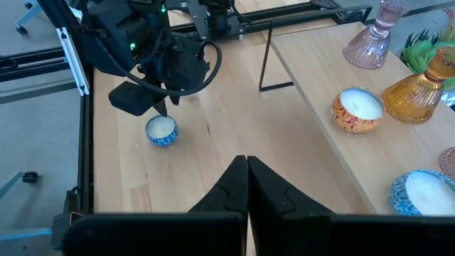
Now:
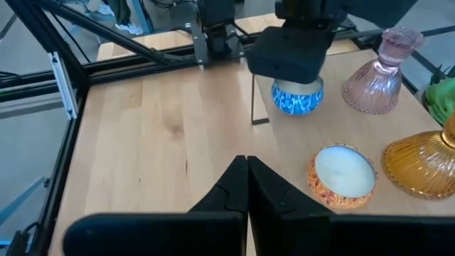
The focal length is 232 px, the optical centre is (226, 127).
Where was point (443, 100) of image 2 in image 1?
[416, 57]
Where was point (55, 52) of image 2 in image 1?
[63, 28]
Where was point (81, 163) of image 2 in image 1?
[105, 134]
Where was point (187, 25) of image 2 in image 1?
[183, 4]
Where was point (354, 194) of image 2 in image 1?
[371, 117]
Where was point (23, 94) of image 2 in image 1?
[24, 73]
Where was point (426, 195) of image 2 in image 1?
[414, 120]
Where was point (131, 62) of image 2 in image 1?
hidden
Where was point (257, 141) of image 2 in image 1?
[267, 104]
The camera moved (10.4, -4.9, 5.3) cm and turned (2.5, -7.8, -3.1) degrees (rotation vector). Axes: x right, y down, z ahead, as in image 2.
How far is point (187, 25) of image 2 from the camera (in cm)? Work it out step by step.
In image 1: (183, 4)
Lens distortion: small
With the camera's turn undone = (183, 4) rotated by (-2.5, 7.8, 3.1) degrees = (222, 17)
Parallax in x = 222 - 187 = 35 px
Pixels from centre = 222 - 226 = -4 px
Depth = (focal length × move right - pixels from centre × move ahead) / parallax = (232 × 10.4 - (-4) × 5.3) / 35 = (2412.8 - (-21.2)) / 35 = 2434 / 35 = 69.5 cm
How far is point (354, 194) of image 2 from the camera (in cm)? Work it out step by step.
In image 1: (371, 117)
Lens distortion: small
With the camera's turn undone = (371, 117) rotated by (-2.5, 7.8, 3.1) degrees = (419, 136)
Parallax in x = 419 - 354 = 65 px
Pixels from centre = 419 - 226 = 193 px
Depth = (focal length × move right - pixels from centre × move ahead) / parallax = (232 × 10.4 - 193 × 5.3) / 65 = (2412.8 - 1022.9) / 65 = 1389.9 / 65 = 21.4 cm
